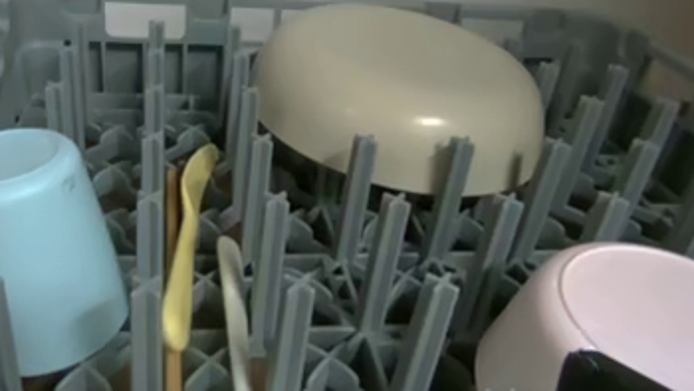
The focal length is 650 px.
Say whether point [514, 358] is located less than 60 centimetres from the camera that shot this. yes
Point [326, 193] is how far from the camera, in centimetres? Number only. 38.7
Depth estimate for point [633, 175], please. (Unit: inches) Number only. 16.6
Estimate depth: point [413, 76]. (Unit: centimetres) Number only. 37.6
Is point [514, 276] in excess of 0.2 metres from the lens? yes
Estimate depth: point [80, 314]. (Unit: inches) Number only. 10.1
